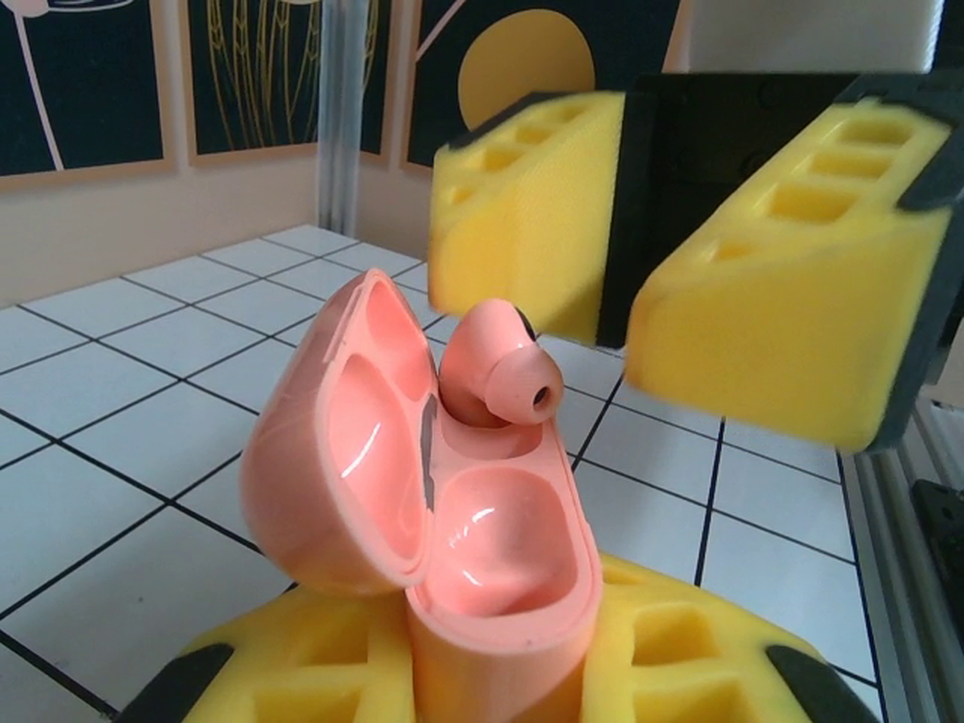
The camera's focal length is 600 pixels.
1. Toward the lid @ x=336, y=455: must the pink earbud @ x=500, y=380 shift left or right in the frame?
Left
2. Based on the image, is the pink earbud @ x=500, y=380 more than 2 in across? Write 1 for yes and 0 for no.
0
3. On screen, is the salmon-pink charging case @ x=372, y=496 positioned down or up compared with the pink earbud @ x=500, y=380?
Down
